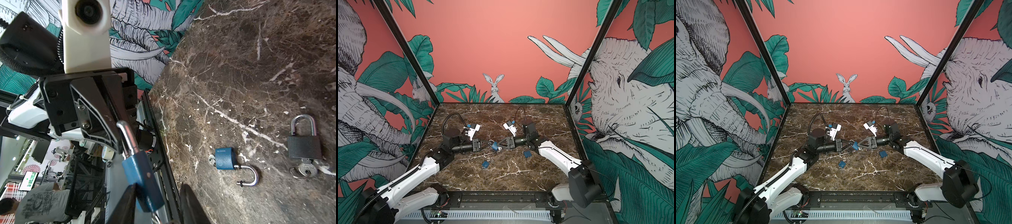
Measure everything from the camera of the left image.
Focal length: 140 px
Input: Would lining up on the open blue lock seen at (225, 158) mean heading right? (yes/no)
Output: yes
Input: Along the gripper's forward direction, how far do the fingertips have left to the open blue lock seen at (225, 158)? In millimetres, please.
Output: 137mm
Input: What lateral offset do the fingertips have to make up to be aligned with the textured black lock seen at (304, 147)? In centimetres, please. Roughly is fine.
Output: 20cm to the right
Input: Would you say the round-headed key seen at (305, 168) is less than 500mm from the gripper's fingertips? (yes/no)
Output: yes
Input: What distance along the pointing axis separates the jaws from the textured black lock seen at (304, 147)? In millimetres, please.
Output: 83mm
